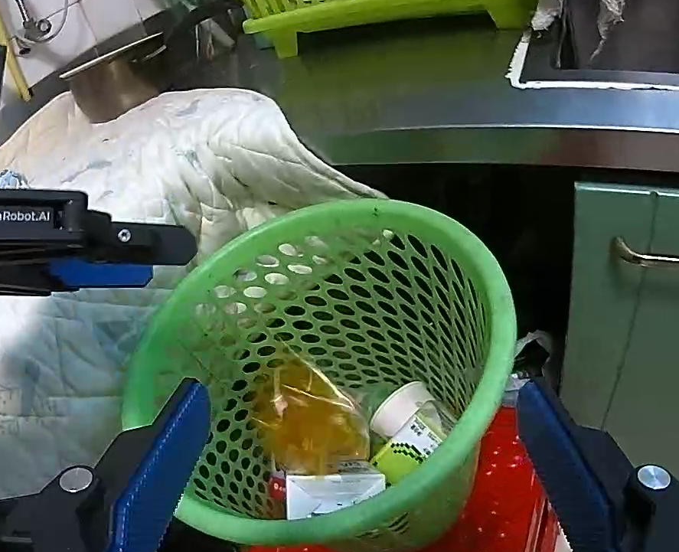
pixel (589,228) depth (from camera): 31.6 cm.
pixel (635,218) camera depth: 29.1 cm.
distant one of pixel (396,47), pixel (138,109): Pixel (138,109).
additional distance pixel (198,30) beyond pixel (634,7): 29.3 cm.
